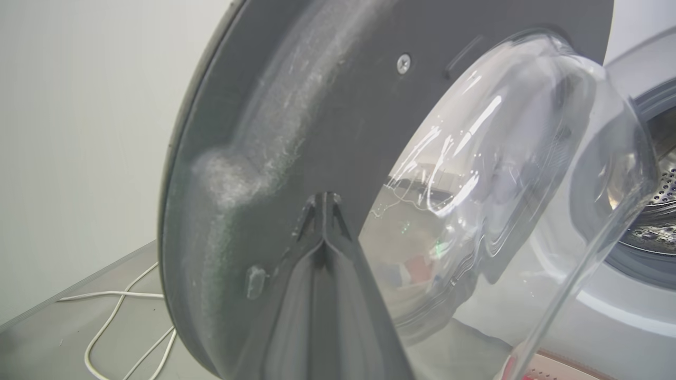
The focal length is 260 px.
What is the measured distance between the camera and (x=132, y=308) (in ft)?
2.123

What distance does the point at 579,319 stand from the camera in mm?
445

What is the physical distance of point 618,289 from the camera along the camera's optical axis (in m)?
0.404

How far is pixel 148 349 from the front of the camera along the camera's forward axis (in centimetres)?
56.4

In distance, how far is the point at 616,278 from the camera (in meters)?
0.401

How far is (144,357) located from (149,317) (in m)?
0.104

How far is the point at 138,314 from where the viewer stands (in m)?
0.633

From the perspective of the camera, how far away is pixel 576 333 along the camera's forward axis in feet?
1.492

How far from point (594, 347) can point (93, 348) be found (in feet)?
3.373

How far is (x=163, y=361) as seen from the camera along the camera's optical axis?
0.545 m

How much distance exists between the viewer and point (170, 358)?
1.819ft

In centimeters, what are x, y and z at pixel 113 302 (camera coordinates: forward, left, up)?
(65.7, 57.7, -31.4)

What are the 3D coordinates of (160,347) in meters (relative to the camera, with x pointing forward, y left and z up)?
(0.572, 0.396, -0.374)

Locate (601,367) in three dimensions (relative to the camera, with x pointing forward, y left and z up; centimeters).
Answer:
(44.9, -50.0, -34.9)
